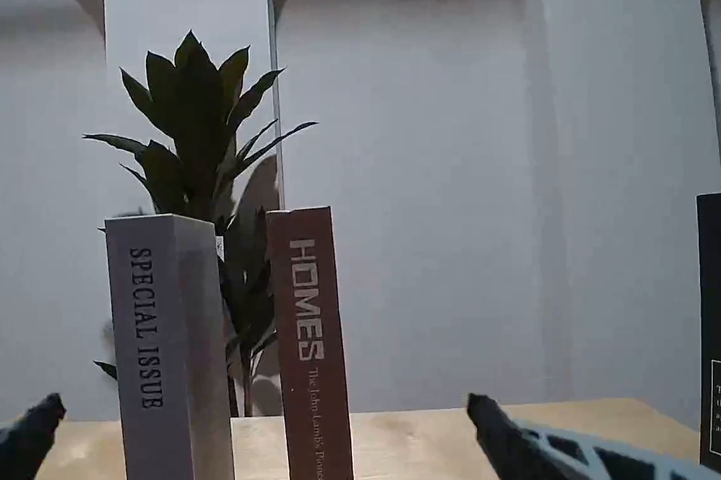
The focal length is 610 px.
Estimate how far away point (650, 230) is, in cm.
167.2
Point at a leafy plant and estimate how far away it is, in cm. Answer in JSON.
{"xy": [196, 102], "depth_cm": 146.3}
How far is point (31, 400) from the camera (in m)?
1.98
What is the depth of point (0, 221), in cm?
199.9
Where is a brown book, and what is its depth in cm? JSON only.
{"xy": [297, 232], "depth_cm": 37.6}
